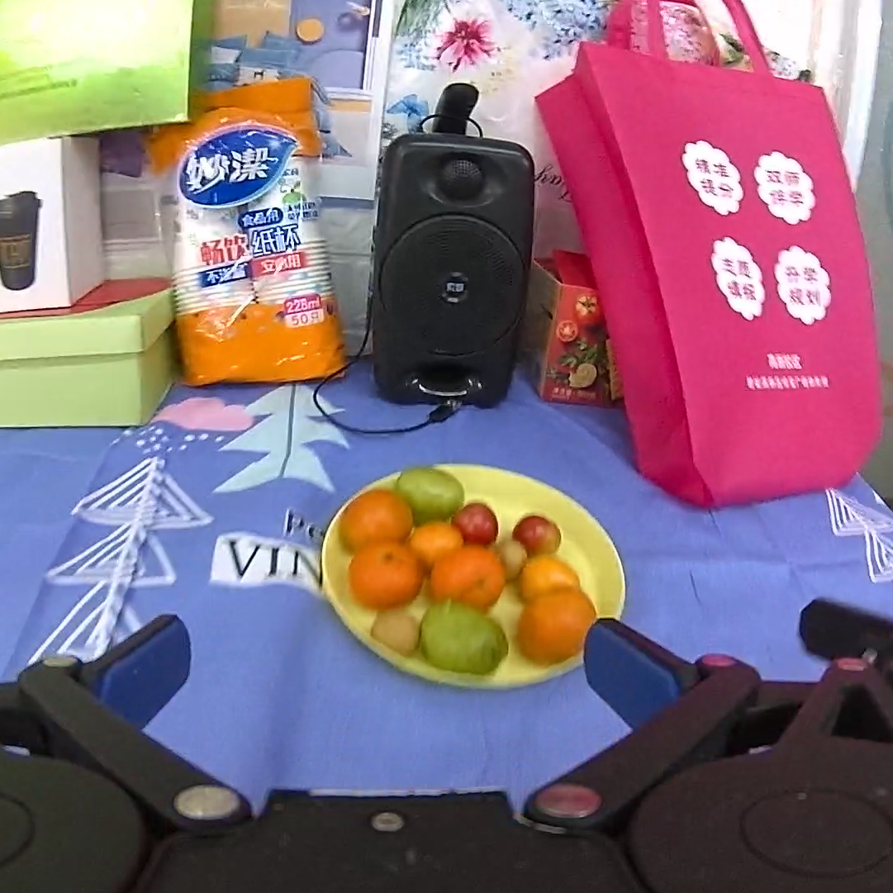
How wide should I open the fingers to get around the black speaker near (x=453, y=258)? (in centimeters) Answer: approx. 12.3 cm
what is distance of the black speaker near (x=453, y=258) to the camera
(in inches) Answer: approx. 18.1 in
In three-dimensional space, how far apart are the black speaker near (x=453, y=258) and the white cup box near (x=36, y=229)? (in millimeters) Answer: approx. 344 mm
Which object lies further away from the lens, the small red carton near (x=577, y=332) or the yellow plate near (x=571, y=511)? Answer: the small red carton
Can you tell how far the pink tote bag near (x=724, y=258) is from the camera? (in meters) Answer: approx. 0.434 m
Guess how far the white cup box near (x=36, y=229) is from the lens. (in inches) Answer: approx. 16.4 in
